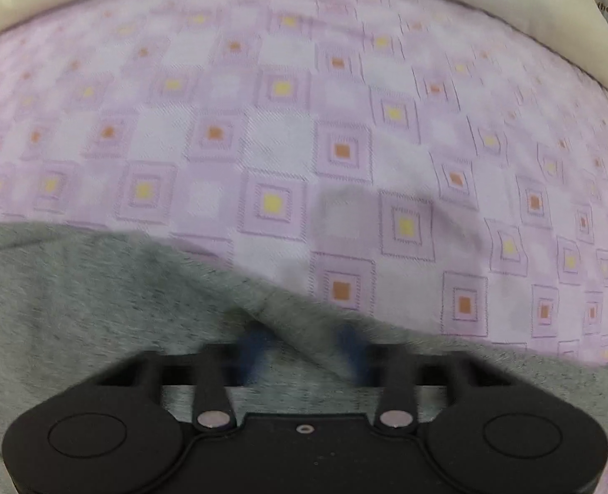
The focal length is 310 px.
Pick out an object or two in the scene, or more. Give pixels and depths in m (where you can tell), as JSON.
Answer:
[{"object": "lilac bedsheet", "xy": [303, 109], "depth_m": 0.183}, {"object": "grey pants", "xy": [95, 309]}]

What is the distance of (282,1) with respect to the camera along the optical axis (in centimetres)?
21.1

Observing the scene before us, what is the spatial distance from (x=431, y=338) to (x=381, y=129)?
131 millimetres

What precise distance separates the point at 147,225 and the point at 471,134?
0.22 m

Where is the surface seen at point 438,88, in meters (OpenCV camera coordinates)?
(0.103, -0.123, 0.199)

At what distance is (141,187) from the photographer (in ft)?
0.53

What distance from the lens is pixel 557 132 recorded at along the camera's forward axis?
210 millimetres

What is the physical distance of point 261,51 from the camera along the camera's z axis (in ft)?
0.63

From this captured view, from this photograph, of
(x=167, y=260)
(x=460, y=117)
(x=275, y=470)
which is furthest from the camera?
(x=460, y=117)

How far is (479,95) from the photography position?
20.3cm

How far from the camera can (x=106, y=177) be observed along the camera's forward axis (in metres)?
0.16

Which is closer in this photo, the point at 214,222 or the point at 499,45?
the point at 214,222

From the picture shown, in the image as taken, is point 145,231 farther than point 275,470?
Yes

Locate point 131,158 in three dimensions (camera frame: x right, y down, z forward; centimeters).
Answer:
(-10.8, -5.6, 16.7)

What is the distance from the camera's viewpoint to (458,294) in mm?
163

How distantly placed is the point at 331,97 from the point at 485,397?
188 millimetres

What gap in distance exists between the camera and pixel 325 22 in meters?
0.21

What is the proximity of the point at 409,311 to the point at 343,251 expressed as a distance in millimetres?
49
